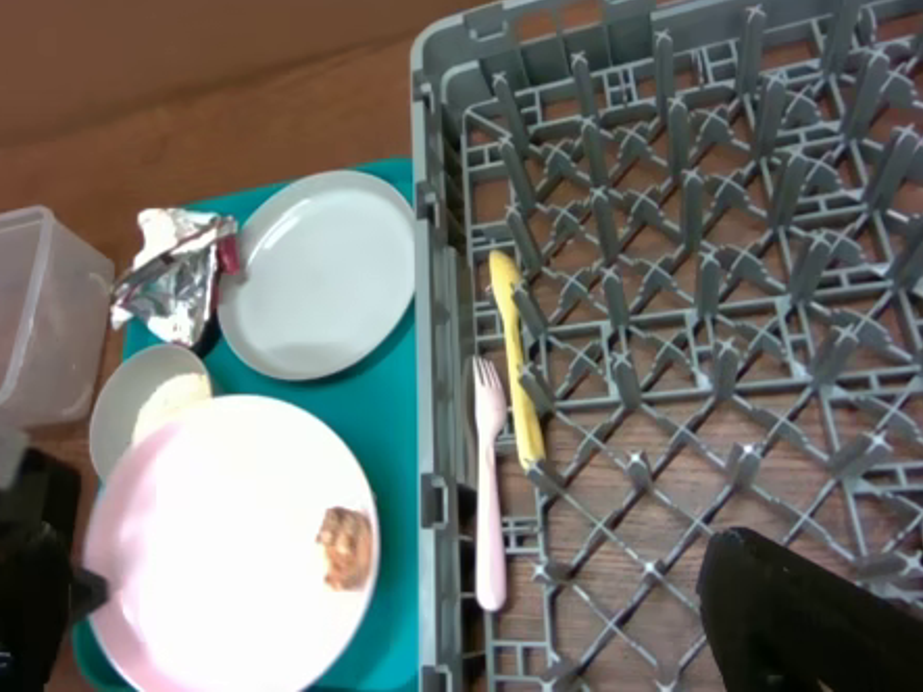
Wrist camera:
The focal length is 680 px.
Operator: Would at least one of these be false in the camera view: 'the white fork at pixel <488, 392> is left of the gripper', 'the gripper is right of the white fork at pixel <488, 392>'?
A. no B. yes
Robot: B.
Operator: Trimming the image upward from its lower edge, which of the yellow utensil at pixel <503, 265> or the white fork at pixel <488, 392> is the first to be trimmed off?
A. the yellow utensil B. the white fork
Robot: B.
